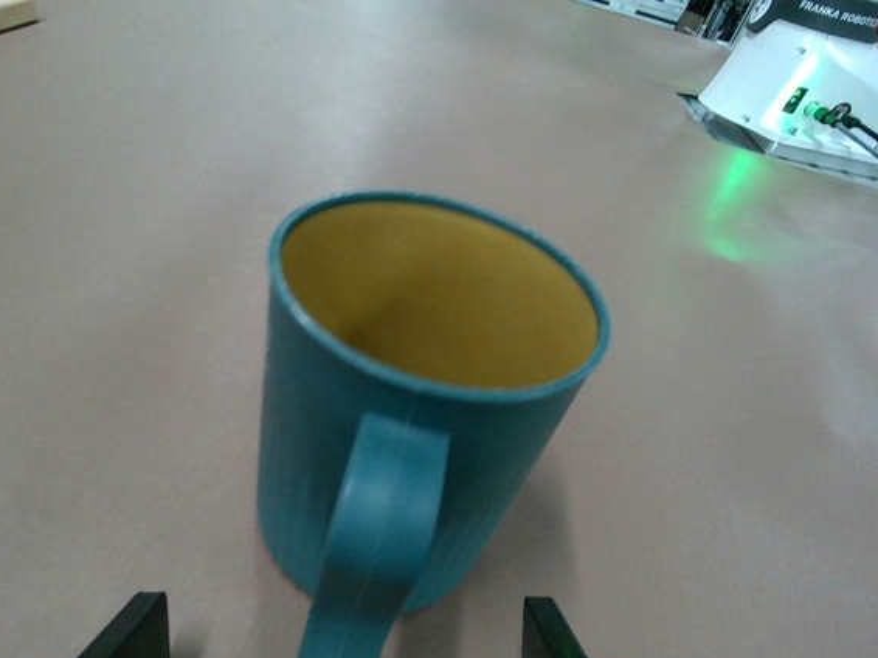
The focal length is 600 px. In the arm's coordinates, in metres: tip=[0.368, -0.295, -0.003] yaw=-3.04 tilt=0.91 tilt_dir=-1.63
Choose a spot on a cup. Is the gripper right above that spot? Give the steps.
Cup: pixel (438, 337)
Going straight down, the gripper lands at: (348, 606)
Offset right in the picture ≈ 0.020 m
Offset up in the picture ≈ 0.069 m
Picture right, in the arm's axes = (cos(yaw), sin(yaw)) = (cos(-3.04), sin(-3.04)) = (-0.995, -0.101)
Picture up, in the arm's axes = (-sin(yaw), cos(yaw)) = (0.101, -0.995)
Move = offset right × picture right + offset up × picture up = 0.020 × (-0.995, -0.101) + 0.069 × (0.101, -0.995) = (-0.013, -0.071) m
Goal = tip + move = (0.368, -0.295) + (-0.013, -0.071) = (0.355, -0.366) m
Distance to move = √((-0.013)² + (-0.071)²) = 0.072 m
Lined up (within 0.02 m)? 0.072 ≥ 0.02, so no
